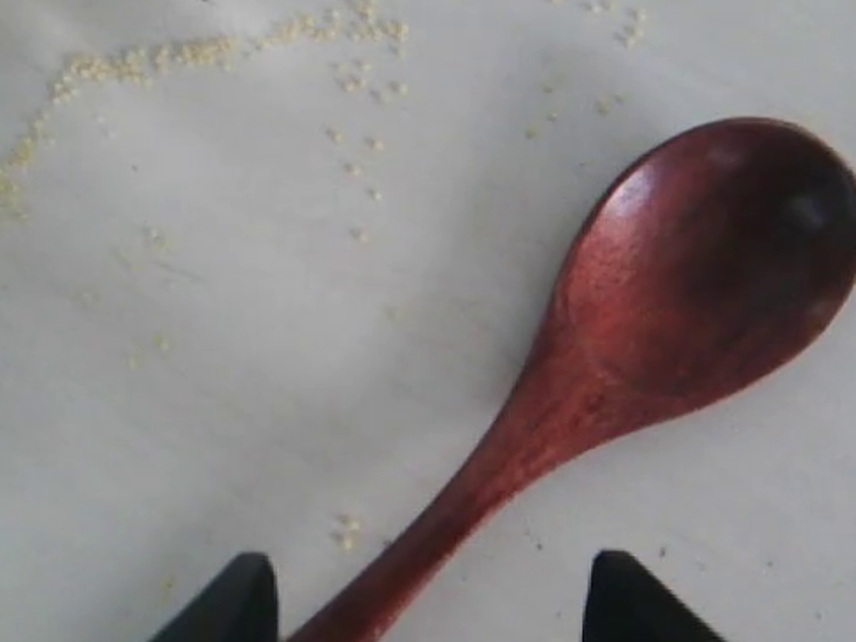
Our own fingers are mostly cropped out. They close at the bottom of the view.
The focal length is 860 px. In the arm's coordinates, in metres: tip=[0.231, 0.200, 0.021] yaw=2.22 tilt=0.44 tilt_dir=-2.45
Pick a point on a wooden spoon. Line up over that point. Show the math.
Wooden spoon: pixel (704, 263)
Where the gripper would land: (433, 581)
Error right in the picture ≈ 0.047 m
Error up in the picture ≈ 0.056 m
Picture right, in the arm's axes = (cos(yaw), sin(yaw)) = (cos(2.22), sin(2.22)) = (-0.605, 0.797)
Picture up, in the arm's axes = (-sin(yaw), cos(yaw)) = (-0.797, -0.605)
Move = error right × picture right + error up × picture up = 0.047 × (-0.605, 0.797) + 0.056 × (-0.797, -0.605) = (-0.073, 0.004) m
Target = tip + move = (0.231, 0.200) + (-0.073, 0.004) = (0.158, 0.204) m
Length of the move = √((-0.073)² + 0.004²) = 0.073 m
Lined up already (within 0.02 m)? 0.073 ≥ 0.02, so no
